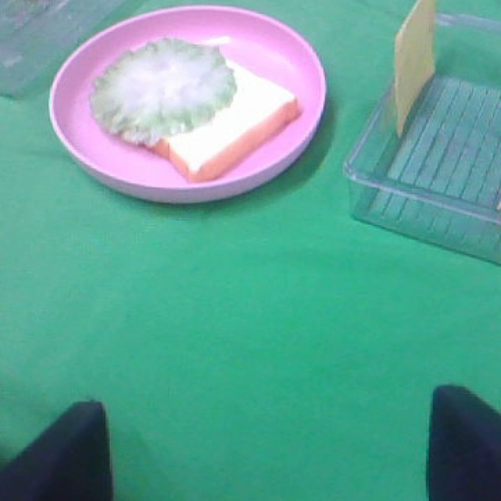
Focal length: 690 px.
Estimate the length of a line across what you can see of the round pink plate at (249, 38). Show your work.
True size ≈ 20.2 cm
Edge pixels: (50, 104), (324, 104)
Size in pixels = 324 - 50 = 274 px
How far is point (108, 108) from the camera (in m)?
0.518
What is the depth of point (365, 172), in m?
0.446
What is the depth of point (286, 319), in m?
0.424
